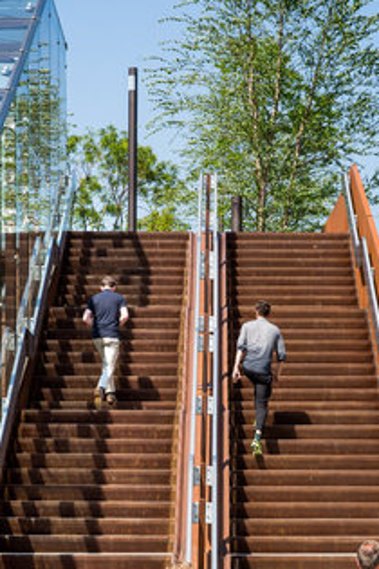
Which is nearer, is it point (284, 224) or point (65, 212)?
point (65, 212)

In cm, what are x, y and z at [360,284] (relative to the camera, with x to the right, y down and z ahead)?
(225, 0, 1873)

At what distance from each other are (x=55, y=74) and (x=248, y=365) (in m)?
7.13

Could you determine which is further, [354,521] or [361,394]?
[361,394]

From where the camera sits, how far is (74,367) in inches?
658

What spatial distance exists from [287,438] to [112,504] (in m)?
2.29

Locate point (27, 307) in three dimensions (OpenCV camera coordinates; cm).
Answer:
(-191, 28, 1668)

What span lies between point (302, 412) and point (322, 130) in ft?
64.1

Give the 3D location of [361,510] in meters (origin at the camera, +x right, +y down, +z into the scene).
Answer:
(1.64, 2.15, 13.40)

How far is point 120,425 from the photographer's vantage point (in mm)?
15085

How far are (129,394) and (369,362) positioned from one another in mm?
2896

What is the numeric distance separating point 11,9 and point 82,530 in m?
8.29

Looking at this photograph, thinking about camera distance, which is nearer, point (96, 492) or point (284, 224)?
point (96, 492)

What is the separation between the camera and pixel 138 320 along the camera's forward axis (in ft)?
59.5

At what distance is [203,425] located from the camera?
13.0 metres

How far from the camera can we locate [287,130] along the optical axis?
34.3m

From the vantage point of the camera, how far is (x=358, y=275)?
747 inches

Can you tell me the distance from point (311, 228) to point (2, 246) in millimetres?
20794

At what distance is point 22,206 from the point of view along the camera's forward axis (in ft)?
54.3

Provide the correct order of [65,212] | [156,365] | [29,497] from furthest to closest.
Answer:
[65,212] → [156,365] → [29,497]

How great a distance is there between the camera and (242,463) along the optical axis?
46.7 feet

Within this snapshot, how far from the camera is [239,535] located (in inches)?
510

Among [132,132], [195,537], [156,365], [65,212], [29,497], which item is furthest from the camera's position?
[132,132]
